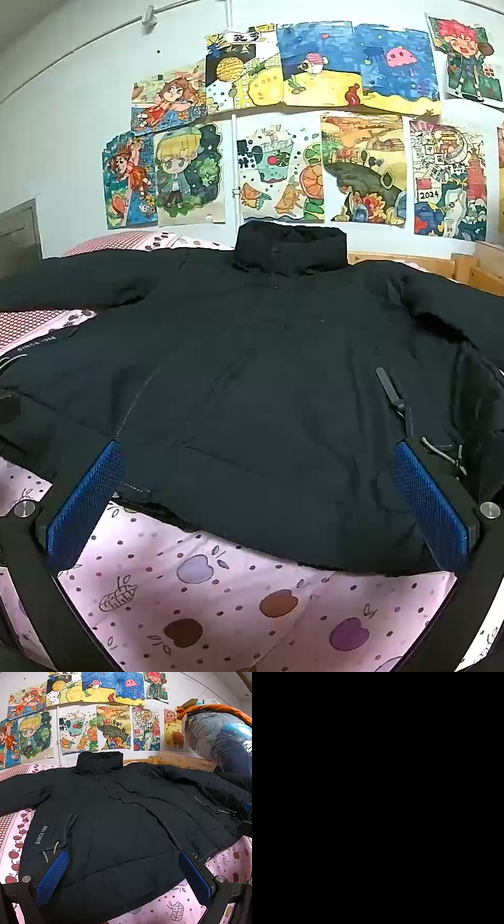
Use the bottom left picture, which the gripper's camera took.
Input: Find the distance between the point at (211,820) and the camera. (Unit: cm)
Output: approx. 20.7 centimetres
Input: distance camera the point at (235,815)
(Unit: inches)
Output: approx. 9.4 inches
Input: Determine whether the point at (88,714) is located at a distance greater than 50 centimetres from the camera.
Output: yes
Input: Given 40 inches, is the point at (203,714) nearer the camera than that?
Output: yes
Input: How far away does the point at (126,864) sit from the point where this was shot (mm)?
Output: approx. 129 millimetres
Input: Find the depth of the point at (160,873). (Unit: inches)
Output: approx. 4.9 inches
